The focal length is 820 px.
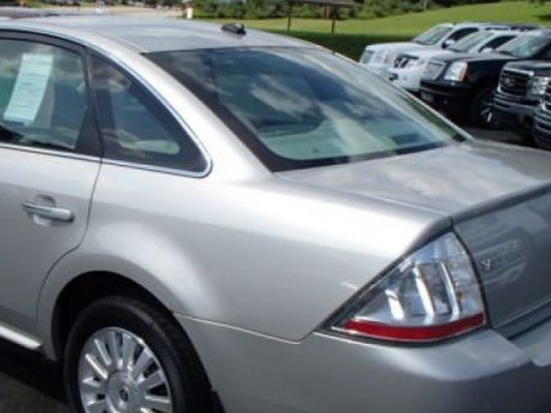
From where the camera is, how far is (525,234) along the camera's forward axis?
259 centimetres

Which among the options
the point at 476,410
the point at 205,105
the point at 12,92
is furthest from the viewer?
the point at 12,92

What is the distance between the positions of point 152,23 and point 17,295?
4.51ft

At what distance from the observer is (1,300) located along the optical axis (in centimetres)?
323

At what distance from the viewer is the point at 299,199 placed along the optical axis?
2448mm

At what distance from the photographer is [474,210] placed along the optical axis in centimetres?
244

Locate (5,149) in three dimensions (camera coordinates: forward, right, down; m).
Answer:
(3.25, -1.10, -0.23)

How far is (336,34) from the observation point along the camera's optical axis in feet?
157

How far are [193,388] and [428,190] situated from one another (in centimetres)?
97

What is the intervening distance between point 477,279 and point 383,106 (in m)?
1.30

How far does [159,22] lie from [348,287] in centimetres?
199

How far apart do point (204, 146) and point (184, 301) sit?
0.53 meters

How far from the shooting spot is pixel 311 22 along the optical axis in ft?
250

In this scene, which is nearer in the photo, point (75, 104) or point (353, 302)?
point (353, 302)

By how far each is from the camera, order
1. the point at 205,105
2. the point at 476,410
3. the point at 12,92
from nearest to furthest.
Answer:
the point at 476,410 < the point at 205,105 < the point at 12,92

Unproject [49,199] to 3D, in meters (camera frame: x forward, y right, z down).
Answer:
(2.97, -0.84, -0.02)

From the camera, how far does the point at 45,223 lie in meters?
2.97

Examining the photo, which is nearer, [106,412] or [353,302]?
[353,302]

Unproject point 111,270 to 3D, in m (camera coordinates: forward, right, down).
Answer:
(2.73, -0.56, 0.22)

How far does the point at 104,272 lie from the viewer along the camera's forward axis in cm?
282

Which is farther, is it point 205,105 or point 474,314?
point 205,105

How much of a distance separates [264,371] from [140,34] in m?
1.58

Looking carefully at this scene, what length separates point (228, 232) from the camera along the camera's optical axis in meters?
2.49
